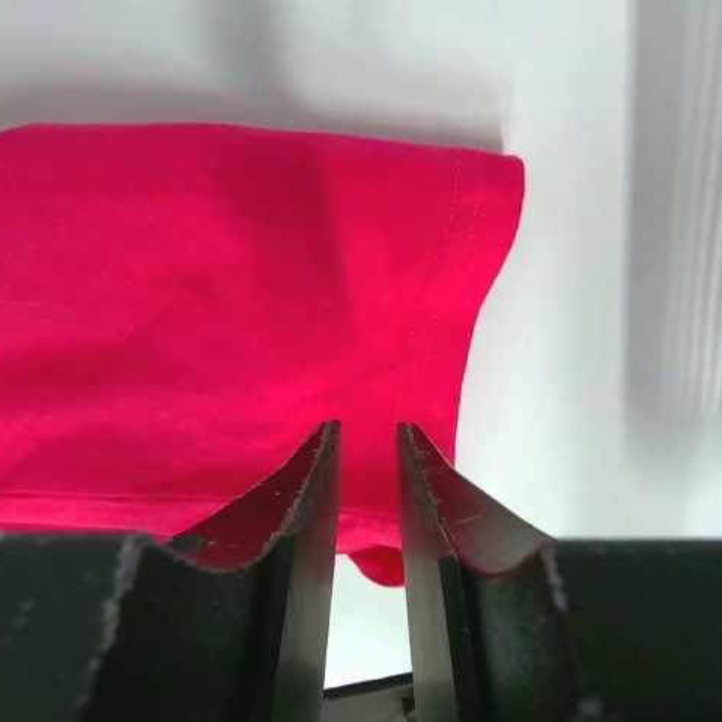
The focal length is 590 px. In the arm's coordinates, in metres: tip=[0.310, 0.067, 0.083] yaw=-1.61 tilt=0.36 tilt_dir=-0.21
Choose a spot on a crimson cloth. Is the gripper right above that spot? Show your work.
Crimson cloth: pixel (130, 309)
Spot straight below the gripper: (359, 331)
Gap right in the picture: about -0.071 m
Gap up in the picture: about 0.014 m
Picture right, in the arm's axes = (cos(yaw), sin(yaw)) = (cos(-1.61), sin(-1.61)) = (-0.039, -0.999)
Picture up, in the arm's axes = (-sin(yaw), cos(yaw)) = (0.999, -0.039)
Move = gap right * picture right + gap up * picture up = -0.071 * (-0.039, -0.999) + 0.014 * (0.999, -0.039) = (0.017, 0.070) m
New position = tip + move = (0.310, 0.067) + (0.017, 0.070) = (0.327, 0.137) m
Distance to move = sqrt(0.017^2 + 0.070^2) = 0.072 m
Lined up (within 0.02 m)? 0.072 >= 0.02, so no
